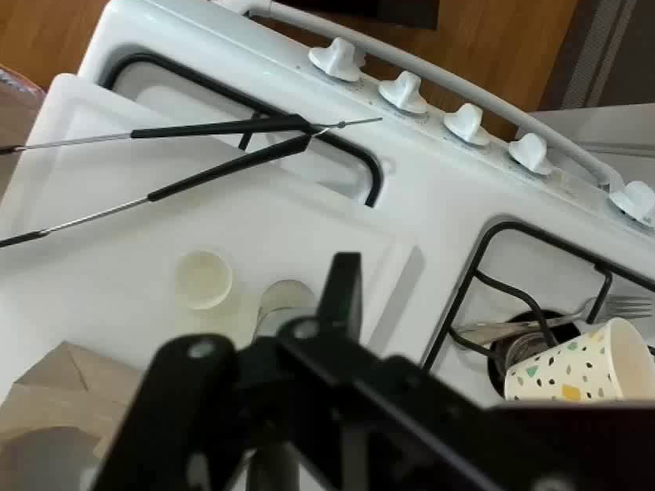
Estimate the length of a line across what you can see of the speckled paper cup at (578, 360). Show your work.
Actual size ≈ 11.2 cm
Edge pixels: (517, 363), (652, 358)
Size in pixels = sqrt((652 - 517)^2 + (363 - 358)^2) = 135 px
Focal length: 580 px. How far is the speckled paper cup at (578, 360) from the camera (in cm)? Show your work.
Depth = focal length * actual size / size in pixels = 580 * 11.2 / 135 = 48.1 cm
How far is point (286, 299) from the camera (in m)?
0.443
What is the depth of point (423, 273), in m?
0.520
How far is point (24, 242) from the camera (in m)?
0.420
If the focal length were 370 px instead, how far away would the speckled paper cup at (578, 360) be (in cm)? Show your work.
Depth = focal length * actual size / size in pixels = 370 * 11.2 / 135 = 30.7 cm
